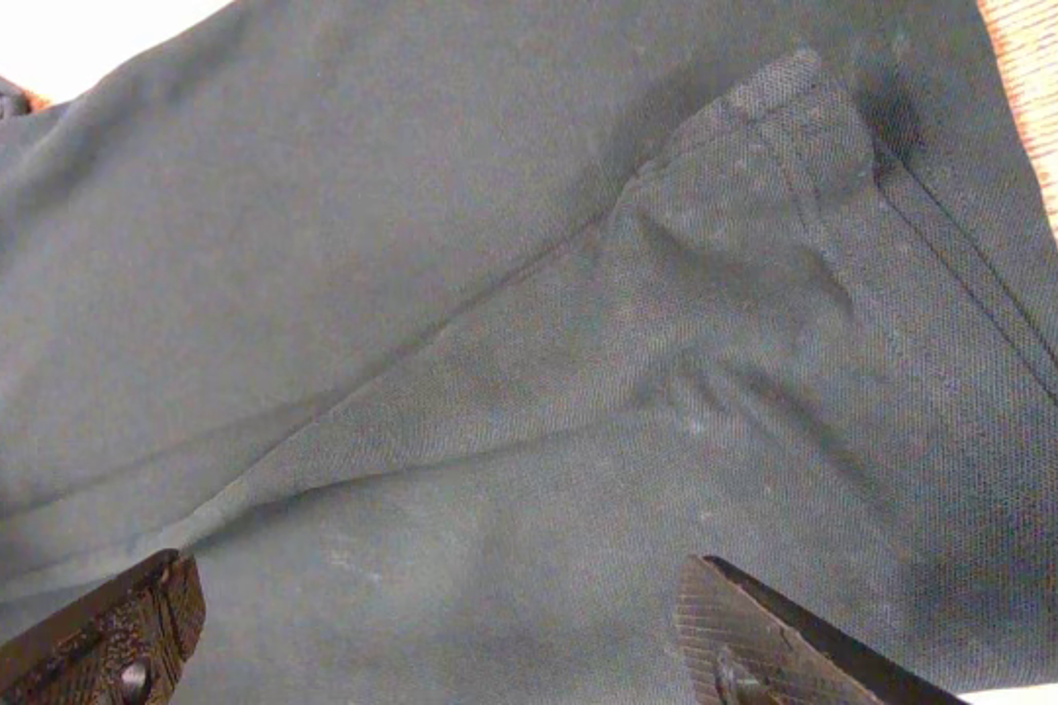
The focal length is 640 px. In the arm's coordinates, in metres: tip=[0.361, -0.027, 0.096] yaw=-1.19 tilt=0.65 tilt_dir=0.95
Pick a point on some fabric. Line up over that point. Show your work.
Fabric: at (437, 312)
Spot straight below the gripper: (572, 502)
Gap right in the picture ≈ -0.045 m
Gap up in the picture ≈ 0.061 m
Picture right, in the arm's axes = (cos(yaw), sin(yaw)) = (cos(-1.19), sin(-1.19)) = (0.372, -0.928)
Picture up, in the arm's axes = (-sin(yaw), cos(yaw)) = (0.928, 0.372)
Move = gap right · picture right + gap up · picture up = -0.045 · (0.372, -0.928) + 0.061 · (0.928, 0.372) = (0.040, 0.064) m
Goal = tip + move = (0.361, -0.027) + (0.040, 0.064) = (0.401, 0.037) m
Distance to move = √(0.040² + 0.064²) = 0.075 m
Lined up already (within 0.02 m)? 0.075 ≥ 0.02, so no
